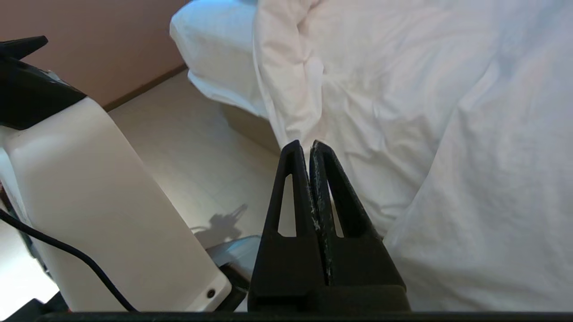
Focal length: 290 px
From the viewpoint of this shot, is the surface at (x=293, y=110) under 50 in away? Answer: Yes
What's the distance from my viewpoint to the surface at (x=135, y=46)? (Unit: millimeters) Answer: Roughly 1859 mm
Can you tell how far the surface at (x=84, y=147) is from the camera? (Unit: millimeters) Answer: Roughly 195 mm
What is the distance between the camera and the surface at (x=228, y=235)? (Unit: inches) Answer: Roughly 41.7 in
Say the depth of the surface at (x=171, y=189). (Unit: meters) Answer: Roughly 1.297 m
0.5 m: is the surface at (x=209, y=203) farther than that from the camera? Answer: Yes
